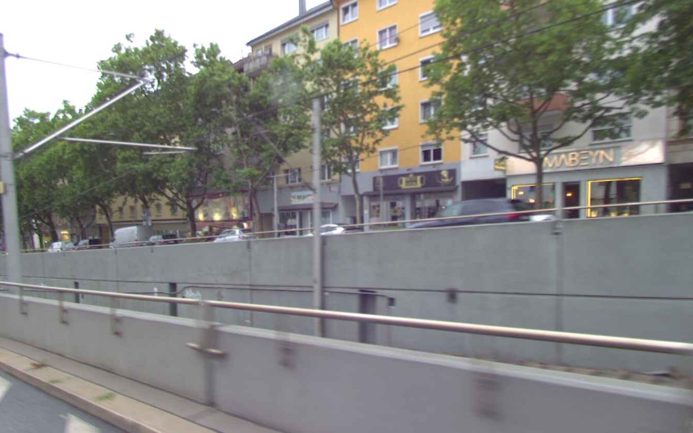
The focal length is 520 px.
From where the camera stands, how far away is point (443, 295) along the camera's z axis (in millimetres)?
12258

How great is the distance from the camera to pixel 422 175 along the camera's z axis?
35.3m

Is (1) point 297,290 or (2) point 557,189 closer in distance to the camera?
(1) point 297,290

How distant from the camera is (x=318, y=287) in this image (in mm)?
14721

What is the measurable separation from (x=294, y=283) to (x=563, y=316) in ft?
25.7

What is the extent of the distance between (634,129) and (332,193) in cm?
2090

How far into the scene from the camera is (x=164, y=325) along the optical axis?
67.5 ft

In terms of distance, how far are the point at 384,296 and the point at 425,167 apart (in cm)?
2285

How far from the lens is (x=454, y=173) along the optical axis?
3362 centimetres

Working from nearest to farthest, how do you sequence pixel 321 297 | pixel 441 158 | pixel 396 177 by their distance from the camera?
pixel 321 297
pixel 441 158
pixel 396 177

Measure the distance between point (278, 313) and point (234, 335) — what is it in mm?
2563

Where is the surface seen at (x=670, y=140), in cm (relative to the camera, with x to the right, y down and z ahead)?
(1542, -347, 2572)

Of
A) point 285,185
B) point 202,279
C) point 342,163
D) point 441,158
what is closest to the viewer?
point 202,279

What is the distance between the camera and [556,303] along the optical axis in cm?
1059

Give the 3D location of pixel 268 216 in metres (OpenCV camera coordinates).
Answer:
(-7.72, 0.01, 50.57)

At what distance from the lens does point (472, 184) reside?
34545 mm

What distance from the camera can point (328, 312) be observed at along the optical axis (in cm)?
1466

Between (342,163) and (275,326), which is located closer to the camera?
(275,326)

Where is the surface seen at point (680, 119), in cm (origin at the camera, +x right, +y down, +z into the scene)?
(1327, -373, 2154)

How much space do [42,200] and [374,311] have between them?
60.0 metres

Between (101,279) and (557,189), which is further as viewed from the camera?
(557,189)

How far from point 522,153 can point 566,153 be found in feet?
8.64

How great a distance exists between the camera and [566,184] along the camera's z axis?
95.9ft
